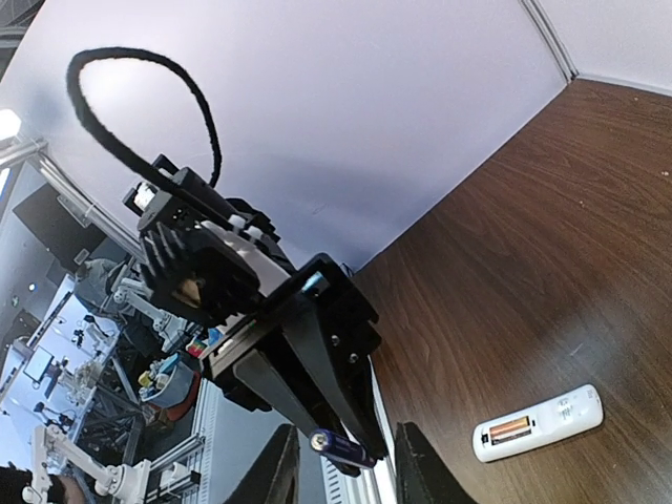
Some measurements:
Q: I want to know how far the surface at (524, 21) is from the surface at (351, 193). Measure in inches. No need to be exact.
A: 22
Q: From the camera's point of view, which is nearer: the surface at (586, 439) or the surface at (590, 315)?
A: surface at (586, 439)
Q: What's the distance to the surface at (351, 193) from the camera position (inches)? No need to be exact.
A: 29
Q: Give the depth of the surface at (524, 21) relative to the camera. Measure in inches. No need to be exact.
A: 24
